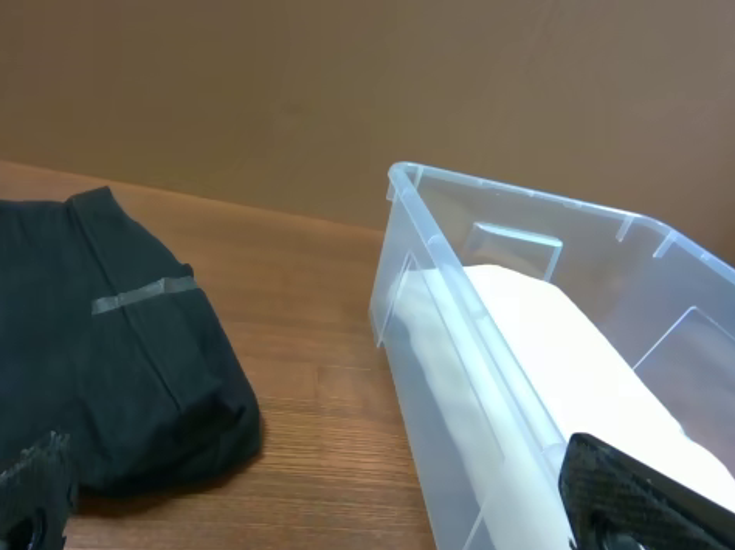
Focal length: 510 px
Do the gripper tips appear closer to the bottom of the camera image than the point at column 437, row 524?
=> No.
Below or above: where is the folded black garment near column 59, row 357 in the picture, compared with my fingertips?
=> In the picture, the folded black garment near column 59, row 357 is above the fingertips.
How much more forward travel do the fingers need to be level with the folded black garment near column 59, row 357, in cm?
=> I'd say 16.1 cm.
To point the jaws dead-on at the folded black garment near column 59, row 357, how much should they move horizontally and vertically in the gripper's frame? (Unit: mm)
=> You'd move 146 mm to the left and 89 mm down.
